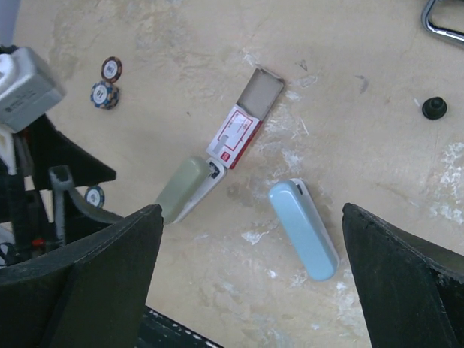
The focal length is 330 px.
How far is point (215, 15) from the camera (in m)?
0.417
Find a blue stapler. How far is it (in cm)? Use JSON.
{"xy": [303, 228], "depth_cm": 31.0}
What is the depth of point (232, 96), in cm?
40.2
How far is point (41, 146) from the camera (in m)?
0.288
